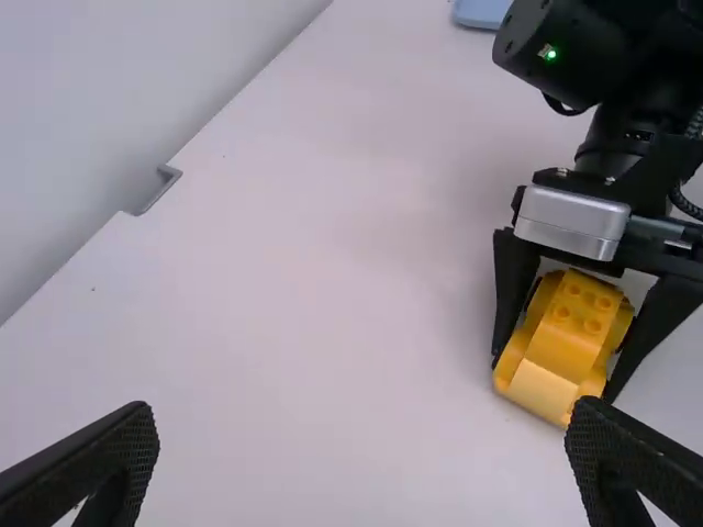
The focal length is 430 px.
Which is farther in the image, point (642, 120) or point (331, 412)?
point (331, 412)

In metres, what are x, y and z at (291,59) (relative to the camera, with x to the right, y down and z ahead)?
(-0.085, -0.256, 0.525)

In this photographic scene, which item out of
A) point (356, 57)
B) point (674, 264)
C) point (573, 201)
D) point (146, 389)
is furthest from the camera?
point (356, 57)

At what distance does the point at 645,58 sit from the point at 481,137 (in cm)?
19.7

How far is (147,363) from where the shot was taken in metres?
0.32

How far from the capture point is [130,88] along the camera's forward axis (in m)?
0.41

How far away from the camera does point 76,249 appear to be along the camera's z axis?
1.374ft

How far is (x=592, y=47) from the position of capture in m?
0.20

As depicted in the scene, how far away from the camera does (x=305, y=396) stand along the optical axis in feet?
0.94

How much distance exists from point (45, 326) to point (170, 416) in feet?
0.52

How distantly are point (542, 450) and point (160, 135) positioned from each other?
0.46m

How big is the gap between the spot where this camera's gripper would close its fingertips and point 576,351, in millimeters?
172

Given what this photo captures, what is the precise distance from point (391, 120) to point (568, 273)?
255mm

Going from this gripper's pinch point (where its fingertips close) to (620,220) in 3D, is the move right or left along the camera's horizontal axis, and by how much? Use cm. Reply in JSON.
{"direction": "right", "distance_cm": 10.3}

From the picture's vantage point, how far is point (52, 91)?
0.36 meters

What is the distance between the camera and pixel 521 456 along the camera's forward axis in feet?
0.81

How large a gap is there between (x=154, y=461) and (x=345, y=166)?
13.36 inches

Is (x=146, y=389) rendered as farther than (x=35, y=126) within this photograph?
No

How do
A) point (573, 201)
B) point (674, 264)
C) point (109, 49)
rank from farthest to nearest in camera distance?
point (109, 49)
point (674, 264)
point (573, 201)

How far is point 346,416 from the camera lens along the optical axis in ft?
0.90

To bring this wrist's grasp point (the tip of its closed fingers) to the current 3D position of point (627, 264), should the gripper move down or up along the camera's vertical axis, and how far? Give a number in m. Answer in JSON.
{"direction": "up", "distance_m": 0.036}

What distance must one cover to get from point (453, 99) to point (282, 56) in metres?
0.24

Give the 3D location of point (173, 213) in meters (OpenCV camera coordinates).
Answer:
(-0.179, -0.052, 0.407)

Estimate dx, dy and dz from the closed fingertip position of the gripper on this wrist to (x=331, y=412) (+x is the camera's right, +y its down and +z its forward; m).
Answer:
(-0.020, 0.059, 0.182)

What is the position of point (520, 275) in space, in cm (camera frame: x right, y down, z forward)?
(9.1, 0.4, 24.6)

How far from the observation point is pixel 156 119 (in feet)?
1.46

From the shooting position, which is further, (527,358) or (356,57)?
(356,57)
